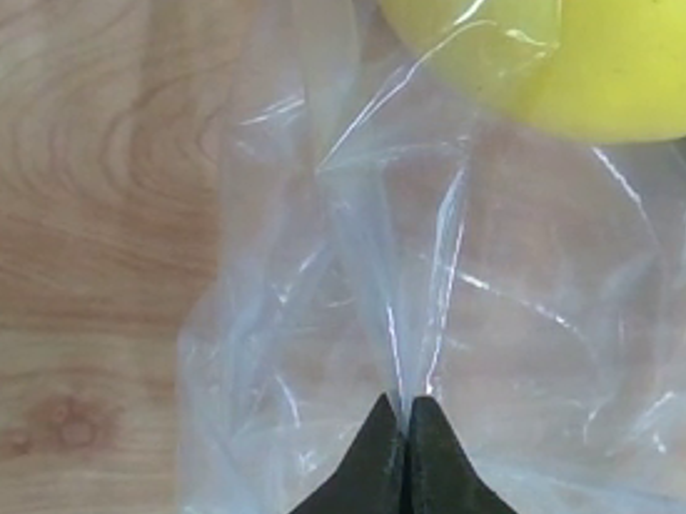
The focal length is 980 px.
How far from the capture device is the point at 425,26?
0.504 ft

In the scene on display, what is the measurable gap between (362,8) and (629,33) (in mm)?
48

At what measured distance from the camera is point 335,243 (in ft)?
0.588

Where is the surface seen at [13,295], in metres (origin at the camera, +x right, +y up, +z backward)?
(-0.053, -0.006, -0.161)

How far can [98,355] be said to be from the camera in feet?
0.555

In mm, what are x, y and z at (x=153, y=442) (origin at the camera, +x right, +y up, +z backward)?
(-34, -34, -178)

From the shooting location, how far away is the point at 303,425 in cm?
18.6

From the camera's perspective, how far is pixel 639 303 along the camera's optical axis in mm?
214

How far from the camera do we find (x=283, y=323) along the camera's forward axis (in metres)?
0.180

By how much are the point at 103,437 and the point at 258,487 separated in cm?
3.2

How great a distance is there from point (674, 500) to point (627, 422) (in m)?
0.030

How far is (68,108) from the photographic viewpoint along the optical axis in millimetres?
157

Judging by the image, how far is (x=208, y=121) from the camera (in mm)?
167

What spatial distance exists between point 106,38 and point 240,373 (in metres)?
0.063

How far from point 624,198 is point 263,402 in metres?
0.087

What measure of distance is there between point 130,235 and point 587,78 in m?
0.079

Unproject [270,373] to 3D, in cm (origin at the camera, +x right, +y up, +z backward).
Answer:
(-1.3, -2.2, -18.1)

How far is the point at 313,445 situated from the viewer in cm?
18.8
